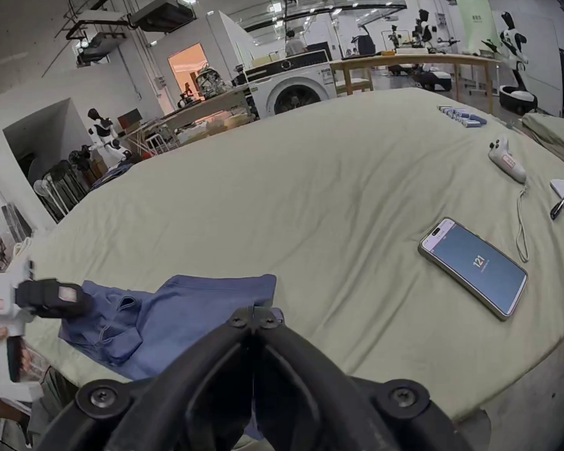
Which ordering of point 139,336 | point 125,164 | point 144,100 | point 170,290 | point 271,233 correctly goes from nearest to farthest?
point 139,336
point 170,290
point 271,233
point 125,164
point 144,100

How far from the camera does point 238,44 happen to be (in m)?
5.020

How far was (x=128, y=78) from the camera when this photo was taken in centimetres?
411.6

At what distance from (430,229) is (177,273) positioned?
15.25 inches

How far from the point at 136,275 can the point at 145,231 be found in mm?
146

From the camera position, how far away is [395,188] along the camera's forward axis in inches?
13.27

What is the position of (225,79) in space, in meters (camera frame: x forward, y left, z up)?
(5.127, 1.493, 4.188)

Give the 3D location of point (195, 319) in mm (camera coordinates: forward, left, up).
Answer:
(235, 102, -116)

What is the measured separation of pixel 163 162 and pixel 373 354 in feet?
3.545

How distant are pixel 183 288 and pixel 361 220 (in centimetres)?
27.7

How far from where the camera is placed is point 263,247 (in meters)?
0.323

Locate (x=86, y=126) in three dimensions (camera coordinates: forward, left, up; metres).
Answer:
(3.190, 4.377, 2.242)

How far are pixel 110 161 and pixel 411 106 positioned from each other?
218.34 inches

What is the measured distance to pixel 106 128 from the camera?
106.87 inches

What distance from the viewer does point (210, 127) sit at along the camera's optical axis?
1948 millimetres

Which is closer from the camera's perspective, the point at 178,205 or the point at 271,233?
the point at 271,233

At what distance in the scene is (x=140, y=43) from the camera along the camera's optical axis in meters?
3.704

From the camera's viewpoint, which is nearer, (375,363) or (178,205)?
(375,363)

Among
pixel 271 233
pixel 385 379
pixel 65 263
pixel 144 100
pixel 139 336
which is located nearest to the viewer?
pixel 385 379

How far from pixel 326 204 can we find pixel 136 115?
6.246m

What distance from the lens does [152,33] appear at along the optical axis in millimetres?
3839

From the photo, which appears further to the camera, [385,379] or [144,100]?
[144,100]

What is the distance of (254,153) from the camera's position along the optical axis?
0.630 metres
